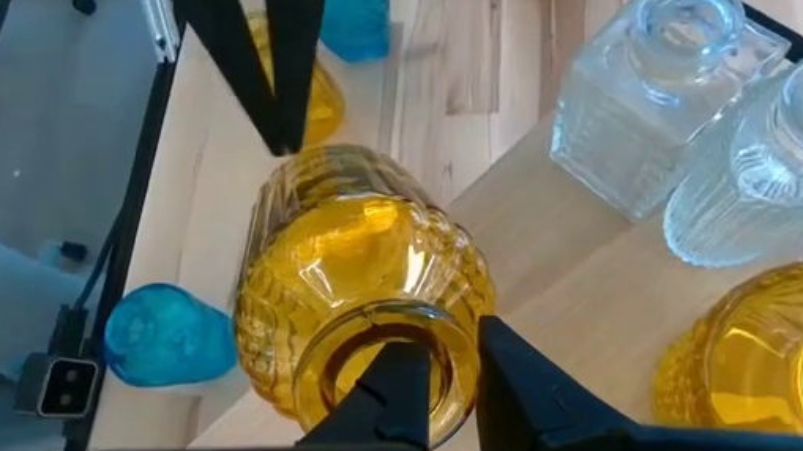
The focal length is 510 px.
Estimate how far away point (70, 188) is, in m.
1.56
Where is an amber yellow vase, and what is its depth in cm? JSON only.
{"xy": [365, 276], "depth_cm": 10.4}
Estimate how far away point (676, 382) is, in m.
0.17
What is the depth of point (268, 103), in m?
0.13
